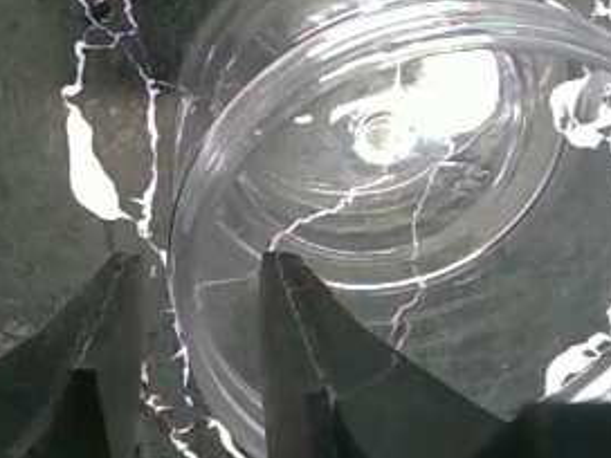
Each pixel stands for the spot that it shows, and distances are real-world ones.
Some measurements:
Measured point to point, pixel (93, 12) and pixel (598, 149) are 0.106 m apart.
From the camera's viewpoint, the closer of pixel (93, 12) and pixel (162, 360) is pixel (93, 12).
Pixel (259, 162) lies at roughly 0.192 m from the camera.
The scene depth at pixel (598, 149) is 0.205 m.
